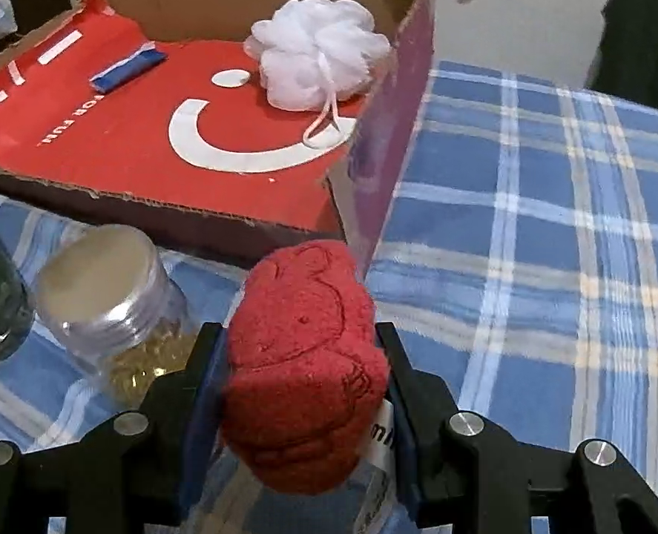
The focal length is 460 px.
What's the range from the camera to the spot at (289, 105)?
The depth is 29.0 cm.
what is distance of the spot at (537, 296) to the camera
Close to 19.6 cm.
Please identify which of the spot at (241, 289) and the spot at (443, 390) is nearest the camera.
Closer: the spot at (443, 390)
how far apart the spot at (343, 124) and the spot at (289, 105)
That's roughly 3.8 cm.
depth check: the spot at (423, 245) vs the spot at (110, 73), which is farther
That would be the spot at (110, 73).
